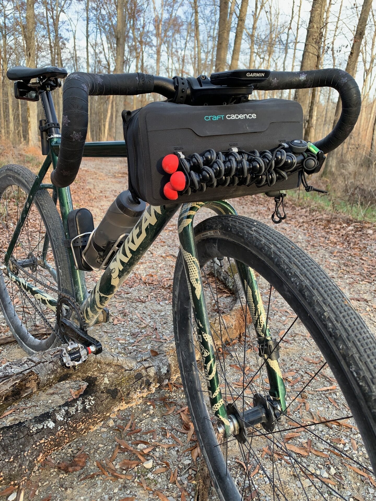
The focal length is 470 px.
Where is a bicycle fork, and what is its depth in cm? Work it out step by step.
Position in the image: (206, 329)
Edges: (194, 203), (254, 421)
Size in the image = √((254 − 194)² + (421 − 203)²) = 226 px
Physical size ≈ 40.3 cm
Depth = focal length × physical size ÷ size in the image = 470 × 40.3 ÷ 226 = 83.8 cm
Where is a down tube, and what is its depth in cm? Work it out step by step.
Position in the image: (126, 258)
Edges: (85, 319), (164, 206)
Size in the image = √((164 − 85)² + (319 − 206)²) = 138 px
Physical size ≈ 27.6 cm
Depth = focal length × physical size ÷ size in the image = 470 × 27.6 ÷ 138 = 94.0 cm
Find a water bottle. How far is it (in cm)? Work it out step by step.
Position in the image: (113, 229)
Edges: (89, 265), (133, 200)
Size in the image = √((133 − 89)² + (265 − 200)²) = 78 px
Physical size ≈ 16.7 cm
Depth = focal length × physical size ÷ size in the image = 470 × 16.7 ÷ 78 = 100.6 cm
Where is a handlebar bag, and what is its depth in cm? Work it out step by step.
Position in the image: (203, 136)
Edges: (128, 154), (302, 125)
Size in the image = √((302 − 128)² + (154 − 125)²) = 176 px
Physical size ≈ 25.2 cm
Depth = focal length × physical size ÷ size in the image = 470 × 25.2 ÷ 176 = 67.3 cm
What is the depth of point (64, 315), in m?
1.134
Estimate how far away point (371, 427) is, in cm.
55.5
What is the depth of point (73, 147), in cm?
68.8
